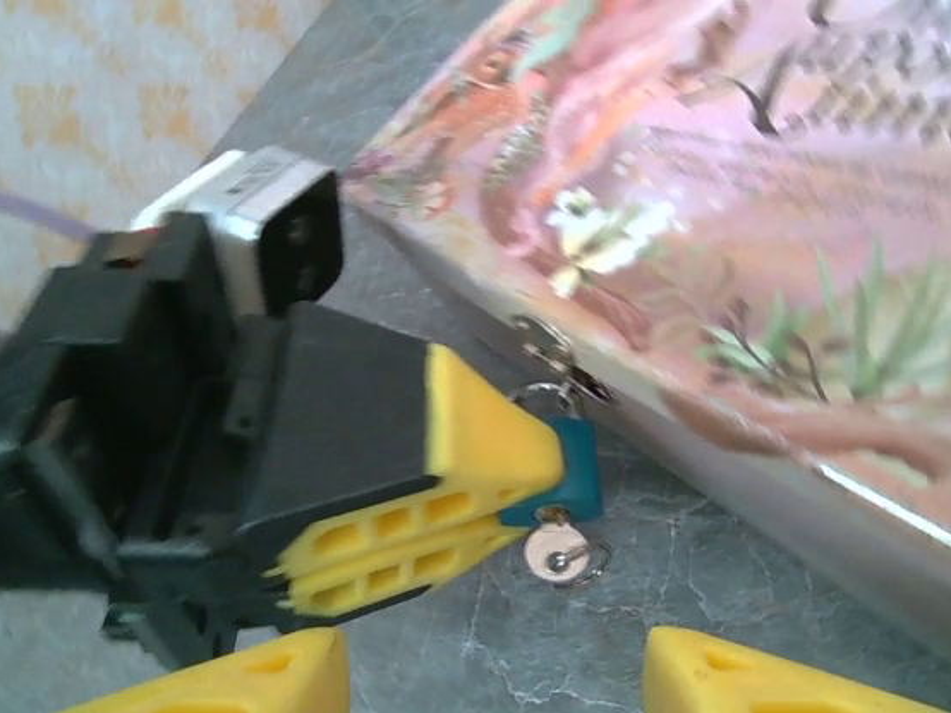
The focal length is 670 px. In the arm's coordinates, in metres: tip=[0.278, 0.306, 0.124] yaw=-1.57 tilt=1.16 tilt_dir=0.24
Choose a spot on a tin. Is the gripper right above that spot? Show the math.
Tin: pixel (763, 241)
Spot straight below the gripper: (585, 706)
Error right in the picture ≈ 0.051 m
Error up in the picture ≈ 0.084 m
Picture right, in the arm's axes = (cos(yaw), sin(yaw)) = (cos(-1.57), sin(-1.57)) = (0.001, -1.000)
Picture up, in the arm's axes = (-sin(yaw), cos(yaw)) = (1.000, 0.001)
Move = error right * picture right + error up * picture up = 0.051 * (0.001, -1.000) + 0.084 * (1.000, 0.001) = (0.084, -0.051) m
Goal = tip + move = (0.278, 0.306) + (0.084, -0.051) = (0.362, 0.255) m
Distance to move = sqrt(0.084^2 + (-0.051)^2) = 0.098 m
Lined up (within 0.02 m)? 0.098 >= 0.02, so no
